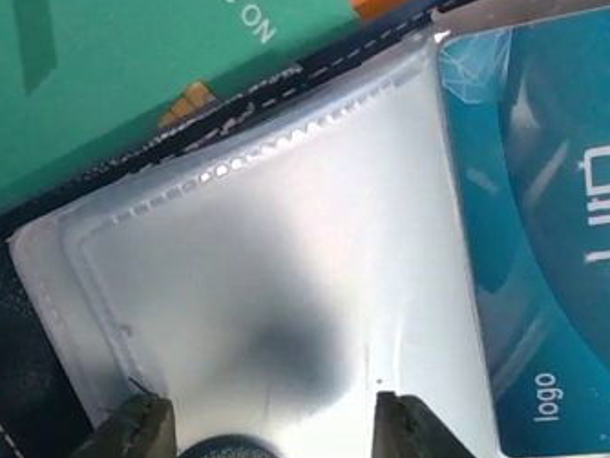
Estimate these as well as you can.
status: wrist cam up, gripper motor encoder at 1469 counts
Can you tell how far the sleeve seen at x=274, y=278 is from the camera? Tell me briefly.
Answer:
The depth of the sleeve seen at x=274, y=278 is 10.0 centimetres.
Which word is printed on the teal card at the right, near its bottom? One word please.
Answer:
logo
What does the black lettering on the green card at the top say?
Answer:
The lettering on the green card is white, not black, and the visible part reads "ON".
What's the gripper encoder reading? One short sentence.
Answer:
The gripper motor encoder is at 1469 counts.
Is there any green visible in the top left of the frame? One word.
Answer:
Yes
